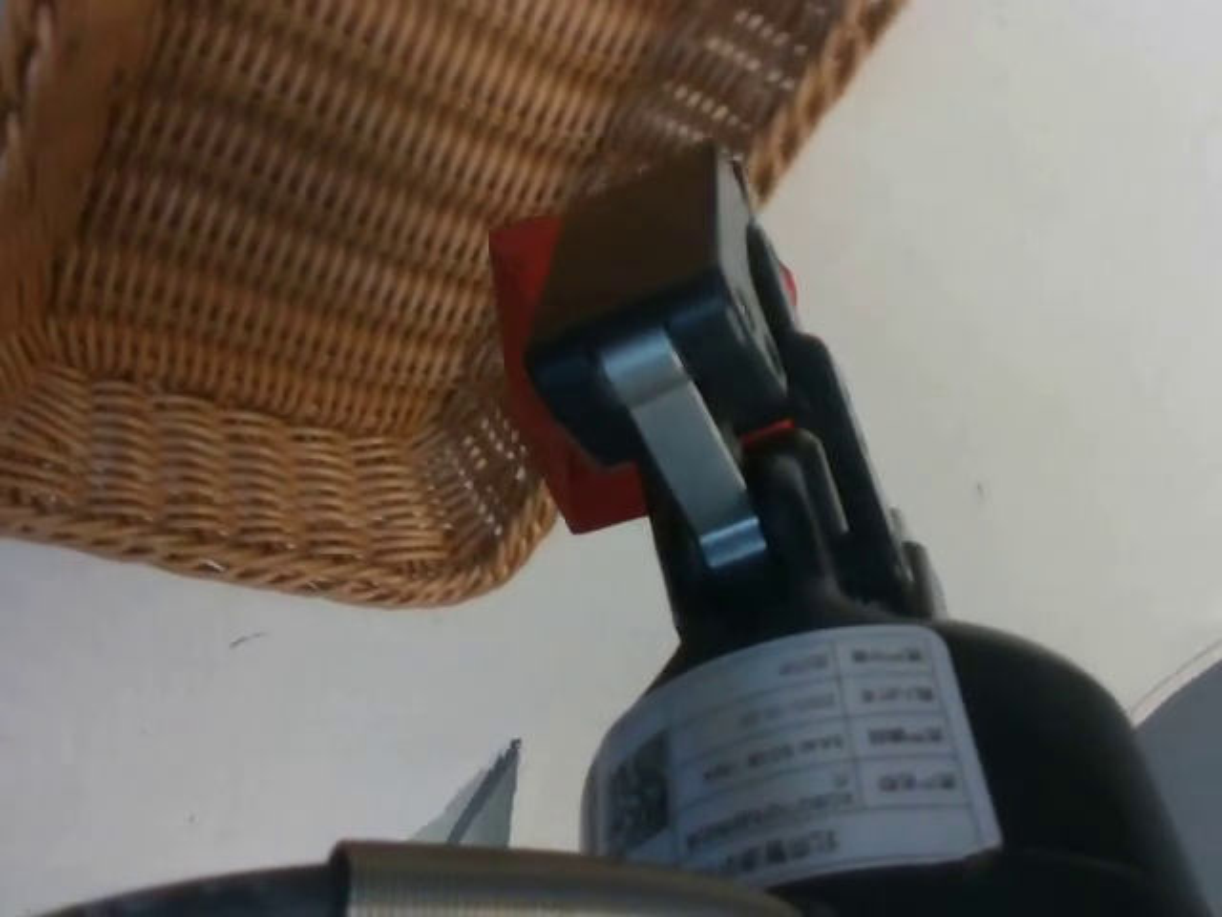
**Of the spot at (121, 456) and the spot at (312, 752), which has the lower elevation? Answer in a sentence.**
The spot at (312, 752) is lower.

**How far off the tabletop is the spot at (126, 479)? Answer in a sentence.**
It's 4.5 cm up.

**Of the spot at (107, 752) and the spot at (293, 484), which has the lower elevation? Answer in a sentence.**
It's the spot at (107, 752).

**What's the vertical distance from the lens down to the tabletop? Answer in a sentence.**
It's 33.5 cm up.

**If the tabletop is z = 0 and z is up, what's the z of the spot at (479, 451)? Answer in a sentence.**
It's 3.3 cm up.

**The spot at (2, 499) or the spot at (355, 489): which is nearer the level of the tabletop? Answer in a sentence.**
The spot at (355, 489) is lower.

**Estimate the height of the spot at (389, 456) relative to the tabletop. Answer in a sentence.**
It's 2.1 cm up.

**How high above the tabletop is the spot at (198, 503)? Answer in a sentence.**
Its height is 4.8 cm.

